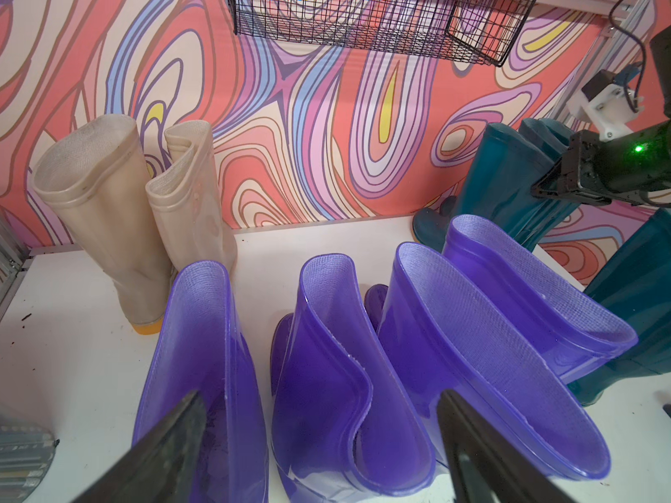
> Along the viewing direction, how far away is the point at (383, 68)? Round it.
54 cm
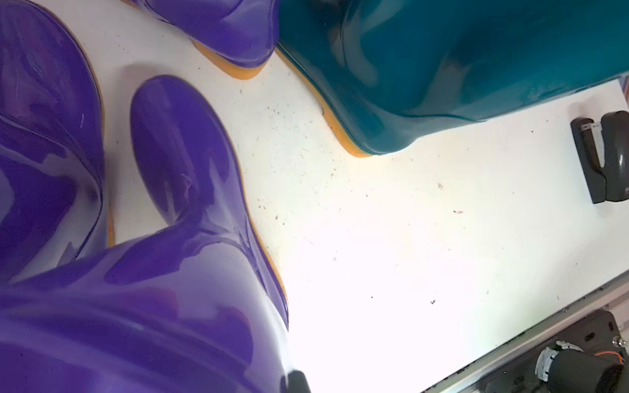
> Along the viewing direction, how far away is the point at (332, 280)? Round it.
36 cm
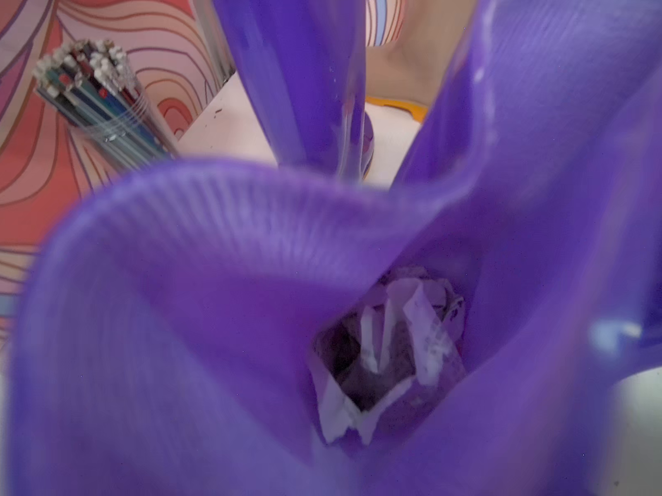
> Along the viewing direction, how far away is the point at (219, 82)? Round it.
63 cm
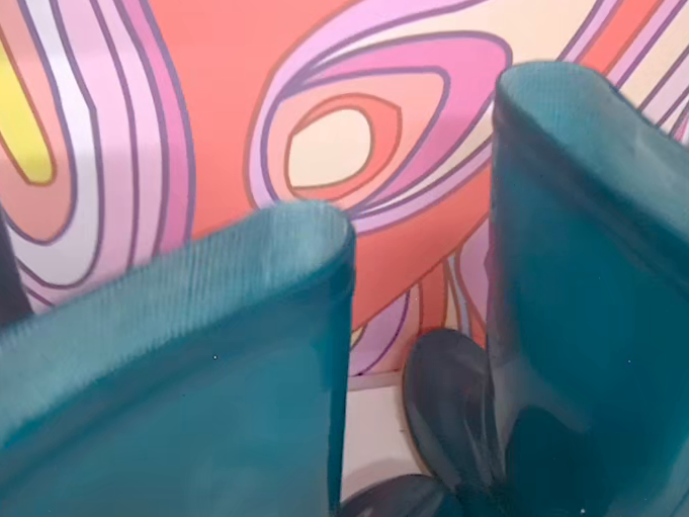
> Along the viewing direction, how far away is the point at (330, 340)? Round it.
21 cm
